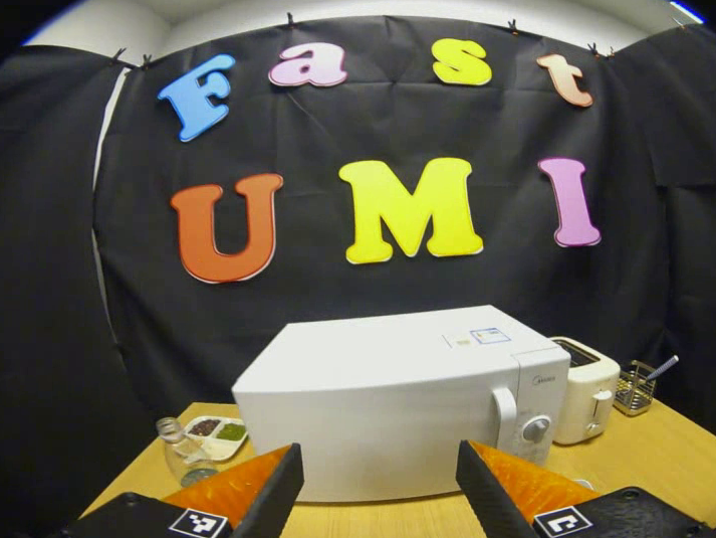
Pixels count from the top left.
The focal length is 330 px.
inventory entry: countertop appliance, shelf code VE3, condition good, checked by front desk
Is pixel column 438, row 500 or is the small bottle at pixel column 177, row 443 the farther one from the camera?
pixel column 438, row 500
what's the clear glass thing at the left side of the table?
a small glass bottle
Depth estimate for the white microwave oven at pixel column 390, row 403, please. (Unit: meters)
around 0.301 meters
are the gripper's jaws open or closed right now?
open
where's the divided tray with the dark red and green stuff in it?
it's on the table behind the glass bottle, to the left of the microwave.
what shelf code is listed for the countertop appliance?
the shelf code listed is VE3.
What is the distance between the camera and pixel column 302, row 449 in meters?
around 0.314 meters
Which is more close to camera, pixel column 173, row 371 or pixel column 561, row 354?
pixel column 561, row 354
